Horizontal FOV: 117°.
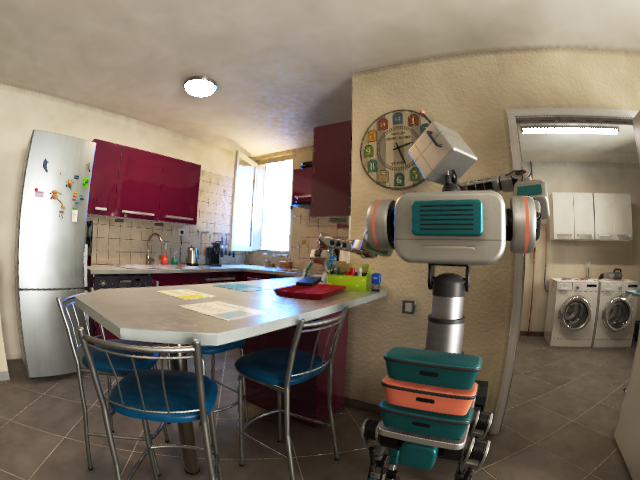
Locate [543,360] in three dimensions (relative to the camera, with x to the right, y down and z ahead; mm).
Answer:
(2451, 1321, 2639)

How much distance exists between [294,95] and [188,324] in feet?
7.655

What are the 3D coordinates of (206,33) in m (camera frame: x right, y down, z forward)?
(-0.742, -1.351, 1.642)

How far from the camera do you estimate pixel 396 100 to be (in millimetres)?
1994

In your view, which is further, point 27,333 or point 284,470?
point 27,333

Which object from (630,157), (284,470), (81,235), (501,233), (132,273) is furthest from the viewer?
(630,157)

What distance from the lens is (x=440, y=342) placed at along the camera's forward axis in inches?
39.41

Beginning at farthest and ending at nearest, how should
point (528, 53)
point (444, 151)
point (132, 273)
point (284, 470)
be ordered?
point (132, 273) > point (528, 53) > point (284, 470) > point (444, 151)

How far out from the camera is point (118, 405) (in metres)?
0.721

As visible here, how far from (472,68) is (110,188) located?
3.144m

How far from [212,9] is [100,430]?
8.488ft

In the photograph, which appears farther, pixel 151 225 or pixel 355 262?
pixel 151 225

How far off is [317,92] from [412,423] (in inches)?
100.18

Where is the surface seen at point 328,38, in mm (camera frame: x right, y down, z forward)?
(56, -1318, 1753)

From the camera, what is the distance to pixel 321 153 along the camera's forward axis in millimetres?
2296

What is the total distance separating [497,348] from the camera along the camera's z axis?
5.185 ft

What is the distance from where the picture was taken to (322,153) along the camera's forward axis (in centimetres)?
229.1

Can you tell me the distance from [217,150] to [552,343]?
200.81 inches

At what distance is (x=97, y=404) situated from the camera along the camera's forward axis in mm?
1568

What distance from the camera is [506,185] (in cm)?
122.5

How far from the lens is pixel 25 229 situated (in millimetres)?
1579

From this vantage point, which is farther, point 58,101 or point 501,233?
point 58,101

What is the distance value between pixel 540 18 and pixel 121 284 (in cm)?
368.2
